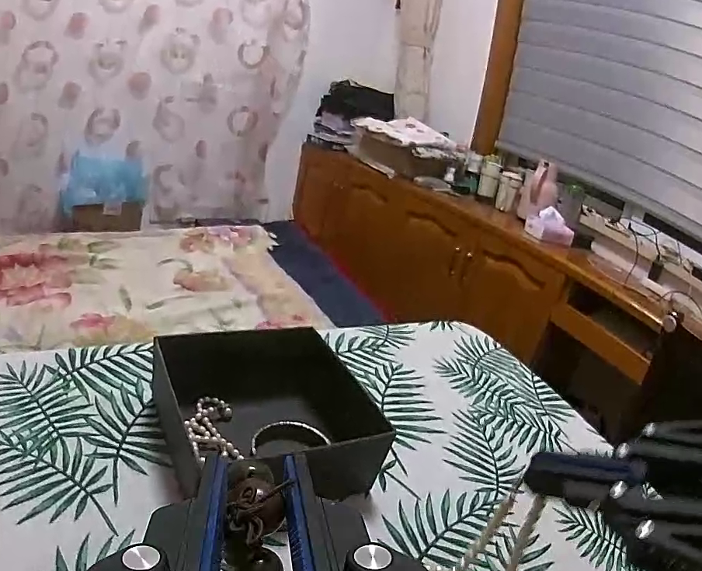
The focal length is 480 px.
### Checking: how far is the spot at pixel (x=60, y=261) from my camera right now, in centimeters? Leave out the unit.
109

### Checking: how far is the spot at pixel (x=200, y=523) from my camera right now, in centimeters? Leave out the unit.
8

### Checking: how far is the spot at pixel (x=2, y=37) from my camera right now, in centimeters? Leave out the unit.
135

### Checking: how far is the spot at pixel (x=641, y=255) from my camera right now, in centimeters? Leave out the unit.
145

